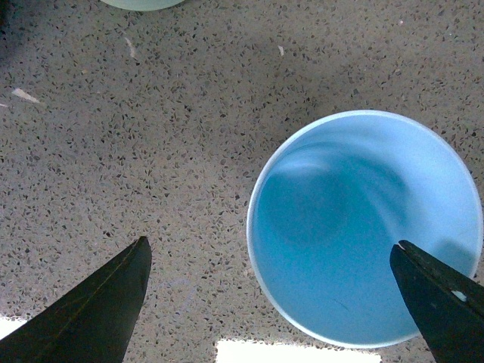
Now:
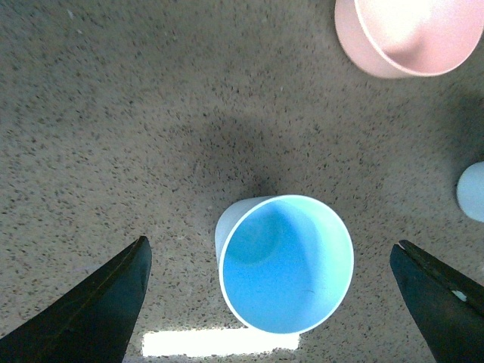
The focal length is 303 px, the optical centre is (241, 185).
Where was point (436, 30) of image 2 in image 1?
out of view
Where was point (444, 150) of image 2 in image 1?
out of view
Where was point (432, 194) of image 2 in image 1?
out of view
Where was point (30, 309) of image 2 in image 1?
out of view
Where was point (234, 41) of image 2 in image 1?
[472, 71]
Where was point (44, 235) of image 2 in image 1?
[247, 305]
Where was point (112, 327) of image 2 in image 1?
on the gripper
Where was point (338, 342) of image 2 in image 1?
out of view
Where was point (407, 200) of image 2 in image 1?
out of view
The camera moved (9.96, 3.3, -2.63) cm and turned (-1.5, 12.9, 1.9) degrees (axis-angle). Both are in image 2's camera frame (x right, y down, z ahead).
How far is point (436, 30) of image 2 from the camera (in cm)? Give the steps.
Match in image 1: out of view, so can't triangulate
Depth by eye ≈ 25.4 cm
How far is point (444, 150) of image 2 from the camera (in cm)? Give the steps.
Match in image 1: out of view, so can't triangulate
Depth by eye ≈ 27.9 cm
